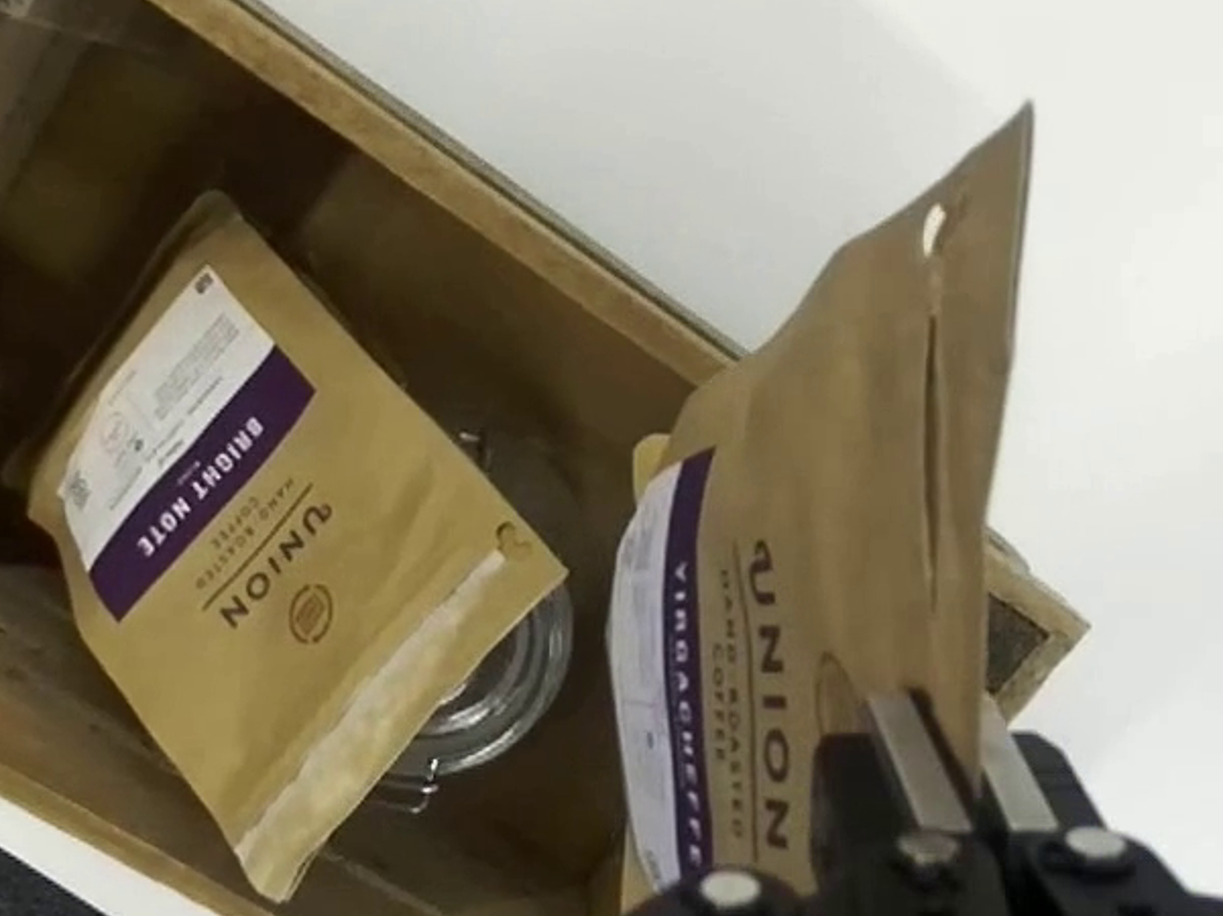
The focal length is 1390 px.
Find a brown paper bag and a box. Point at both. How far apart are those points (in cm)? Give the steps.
Brown paper bag: pixel (304, 560), depth ≈ 40.8 cm
Box: pixel (60, 86), depth ≈ 46.6 cm
Difference across the image ≈ 18.7 cm
Depth difference = 46.6 - 40.8 = 5.8 cm
Total distance = √(difference across the image² + depth difference²) = √(18.7² + 5.8²) = 19.6 cm
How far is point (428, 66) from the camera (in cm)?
48.1
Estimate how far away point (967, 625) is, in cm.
15.8
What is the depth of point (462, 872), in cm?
51.3
